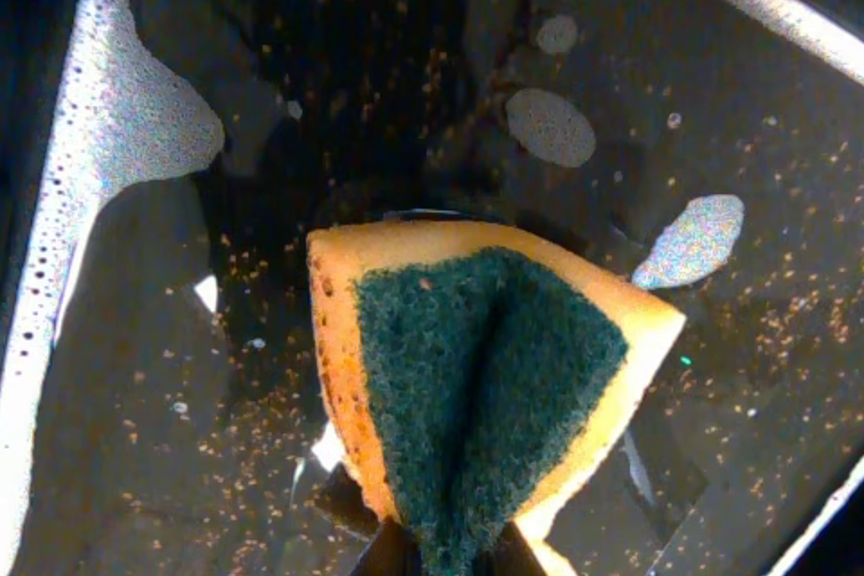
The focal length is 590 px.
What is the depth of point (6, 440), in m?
0.103
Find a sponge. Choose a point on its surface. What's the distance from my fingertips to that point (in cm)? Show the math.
Where the fingertips would meet: at (439, 527), depth ≈ 9.5 cm
Sponge: at (495, 346), depth ≈ 8.4 cm
Ahead = object depth − fingertip depth = 8.4 − 9.5 = -1.1 cm
Right of the fingertips ≈ 0.8 cm
Down from the fingertips ≈ -3.0 cm
Straight-line distance = √(ahead² + right² + down²) = √((-1.1)² + 0.8² + (-3.0)²) = 3.3 cm
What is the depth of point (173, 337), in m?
0.100
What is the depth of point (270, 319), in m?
0.101
